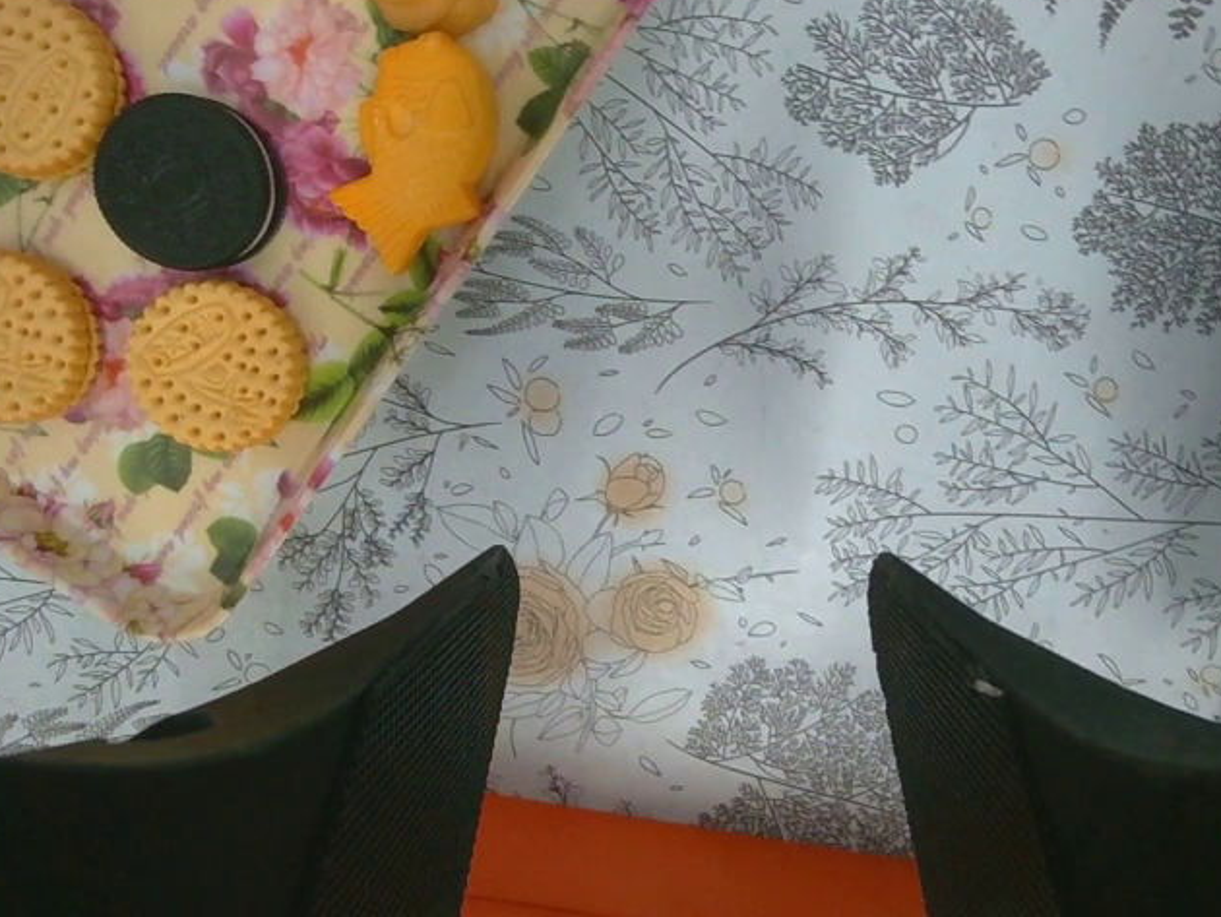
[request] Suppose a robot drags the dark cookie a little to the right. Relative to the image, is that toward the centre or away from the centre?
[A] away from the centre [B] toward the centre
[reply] B
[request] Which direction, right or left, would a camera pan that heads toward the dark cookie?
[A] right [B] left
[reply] B
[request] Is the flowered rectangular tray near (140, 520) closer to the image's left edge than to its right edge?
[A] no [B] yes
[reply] B
